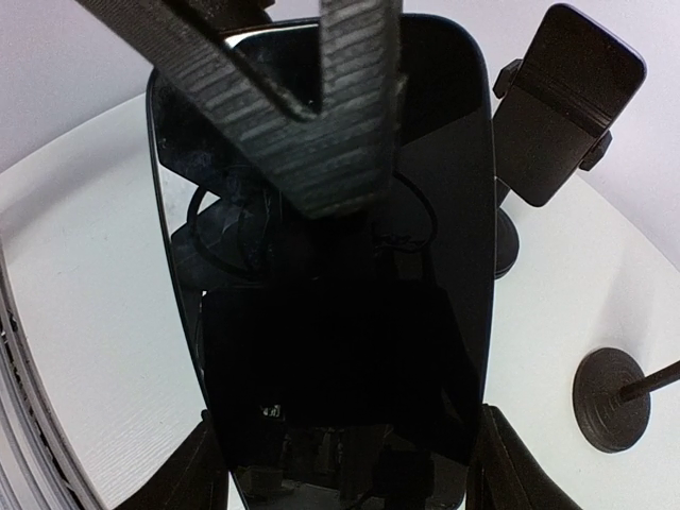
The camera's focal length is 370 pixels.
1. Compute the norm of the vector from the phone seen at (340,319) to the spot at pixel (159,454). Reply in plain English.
The distance is about 24.5 centimeters.
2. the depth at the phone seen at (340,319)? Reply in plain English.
About 8.1 centimeters.
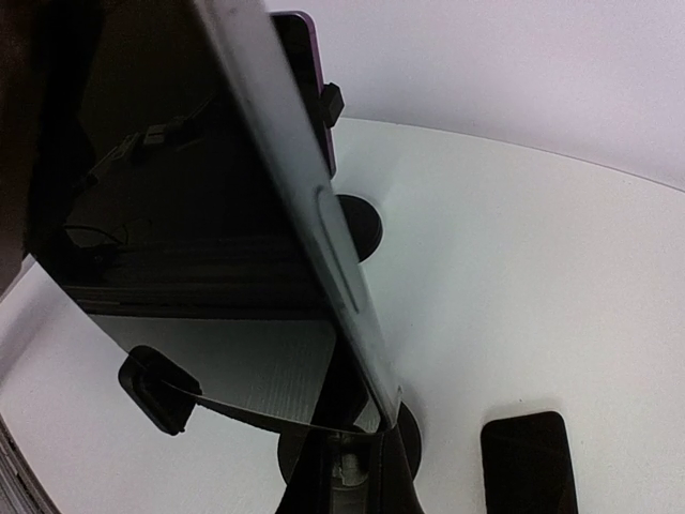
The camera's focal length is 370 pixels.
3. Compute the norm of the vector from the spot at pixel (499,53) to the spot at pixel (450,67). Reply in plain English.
The distance is about 8.2 centimeters.
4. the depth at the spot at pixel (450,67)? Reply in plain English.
About 49.4 centimeters.
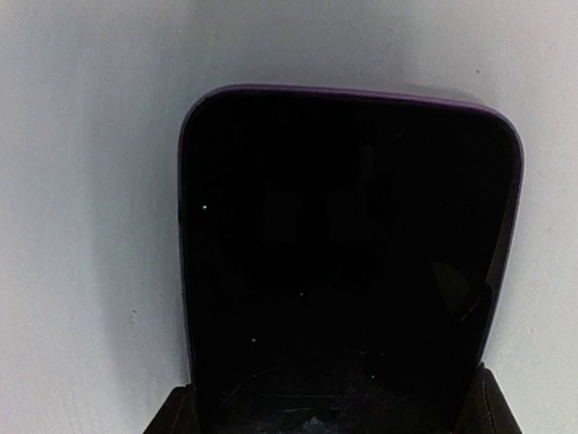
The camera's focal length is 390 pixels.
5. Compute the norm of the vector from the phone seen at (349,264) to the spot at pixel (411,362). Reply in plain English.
The distance is about 2.9 centimeters.
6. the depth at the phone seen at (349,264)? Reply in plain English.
About 7.9 centimeters.
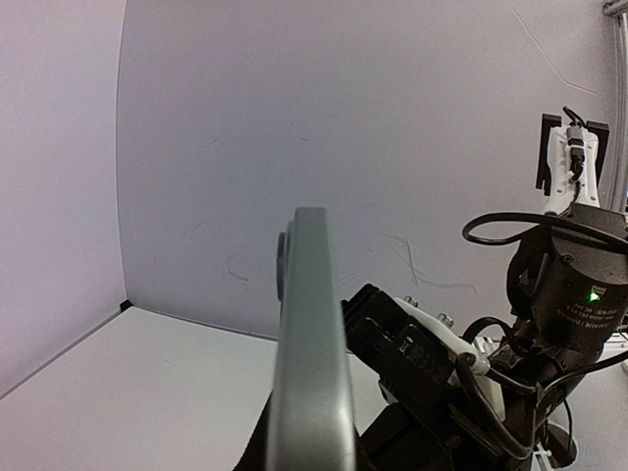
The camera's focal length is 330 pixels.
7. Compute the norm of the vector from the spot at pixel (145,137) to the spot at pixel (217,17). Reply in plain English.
The distance is about 28.7 centimeters.
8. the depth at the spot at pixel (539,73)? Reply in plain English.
About 45.4 centimeters.
